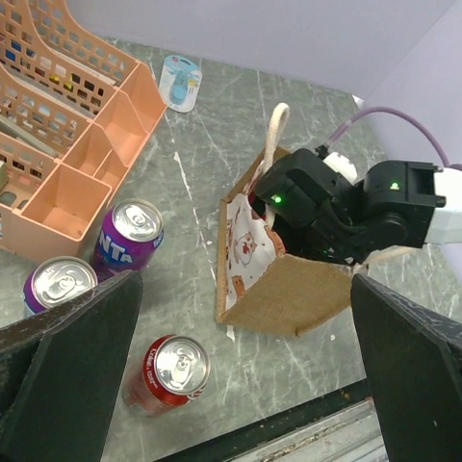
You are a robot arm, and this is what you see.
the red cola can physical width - 0.058 m
